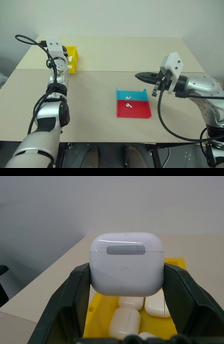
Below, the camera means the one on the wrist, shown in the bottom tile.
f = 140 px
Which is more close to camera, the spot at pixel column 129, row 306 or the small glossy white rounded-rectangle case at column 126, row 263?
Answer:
small glossy white rounded-rectangle case at column 126, row 263
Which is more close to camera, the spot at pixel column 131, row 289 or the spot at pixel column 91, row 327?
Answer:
spot at pixel column 131, row 289
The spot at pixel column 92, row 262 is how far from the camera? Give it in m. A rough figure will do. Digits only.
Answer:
0.09
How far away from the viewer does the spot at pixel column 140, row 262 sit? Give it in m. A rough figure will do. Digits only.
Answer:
0.09
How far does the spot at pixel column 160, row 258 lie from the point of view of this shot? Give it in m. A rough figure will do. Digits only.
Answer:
0.09
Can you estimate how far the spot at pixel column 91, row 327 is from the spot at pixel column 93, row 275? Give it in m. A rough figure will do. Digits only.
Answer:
0.10
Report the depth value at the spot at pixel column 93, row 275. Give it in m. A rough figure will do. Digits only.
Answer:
0.09
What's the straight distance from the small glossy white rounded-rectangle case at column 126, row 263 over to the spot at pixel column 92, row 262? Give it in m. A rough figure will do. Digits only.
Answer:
0.02
